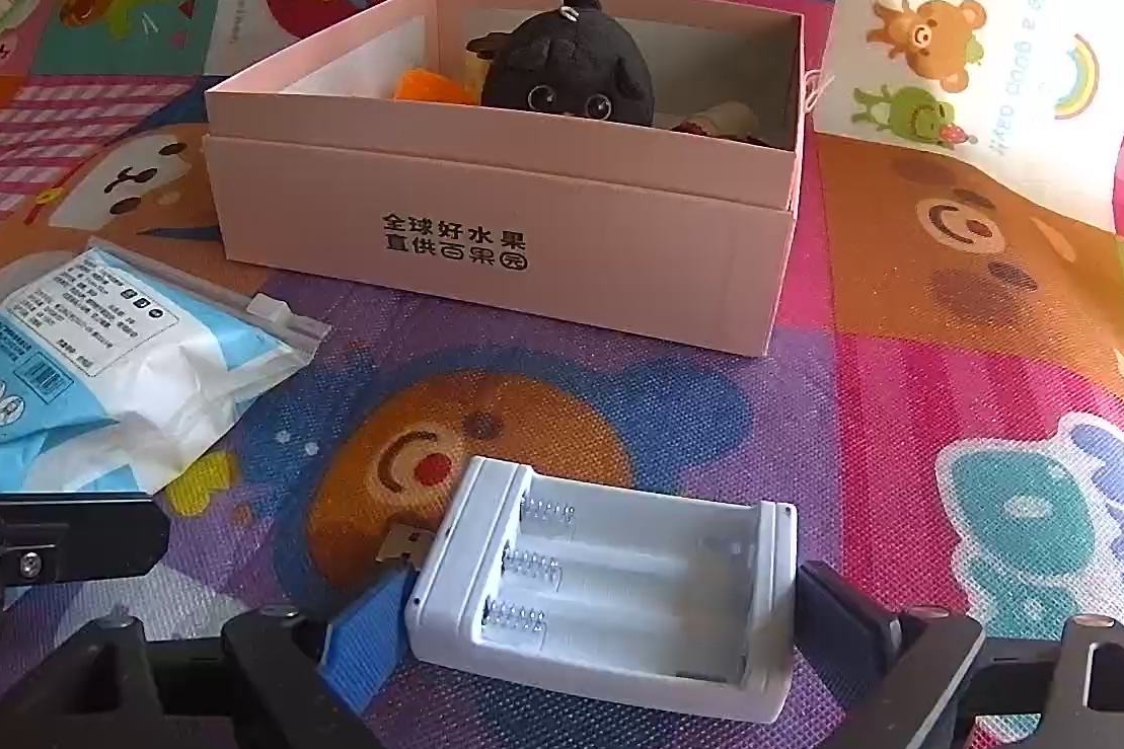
[request] Would you mind estimating how wide the white battery case seen at (622,591) is? Answer in millimeters. Roughly is fine.
[reply] 41 millimeters
[request] I need the length of the white battery case seen at (622,591). Answer in millimeters. Roughly is fine.
[reply] 69 millimeters
[request] How far is the black plush cat seen at (572,64) from where the picture was taken? Answer in millimeters. Roughly is fine.
[reply] 264 millimeters
[request] Estimate depth: the pink cardboard box seen at (491,216). Answer in millimeters. Roughly is fine.
[reply] 221 millimeters
[request] What is the depth value of the white battery case seen at (622,591)? Answer in millimeters. Roughly is fine.
[reply] 139 millimeters
